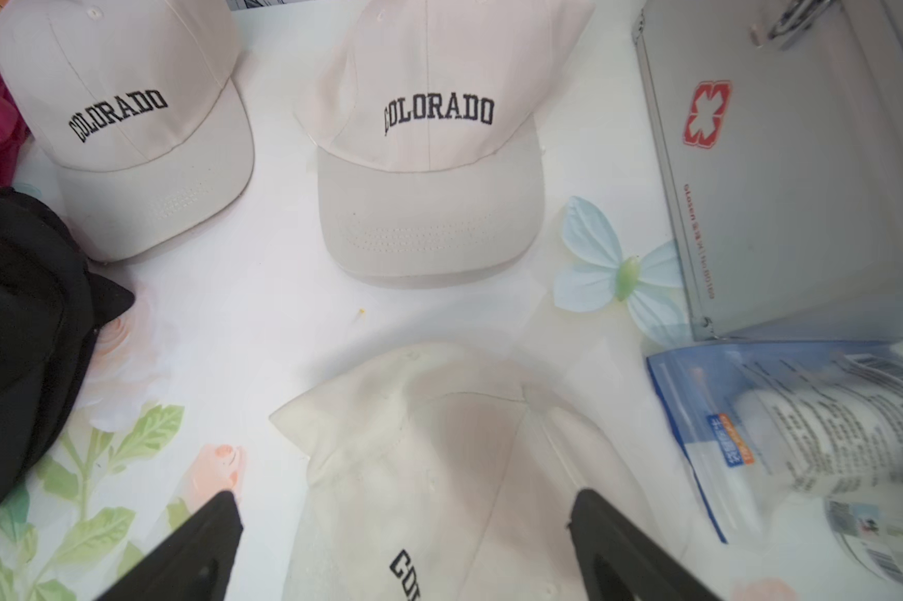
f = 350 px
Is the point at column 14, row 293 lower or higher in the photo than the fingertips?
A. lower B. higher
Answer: B.
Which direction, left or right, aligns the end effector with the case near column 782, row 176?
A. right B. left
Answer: A.
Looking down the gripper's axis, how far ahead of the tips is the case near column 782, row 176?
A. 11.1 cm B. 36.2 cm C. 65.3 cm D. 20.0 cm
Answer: A.
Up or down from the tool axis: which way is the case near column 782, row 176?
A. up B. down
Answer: A.
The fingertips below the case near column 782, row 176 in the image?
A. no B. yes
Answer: B.
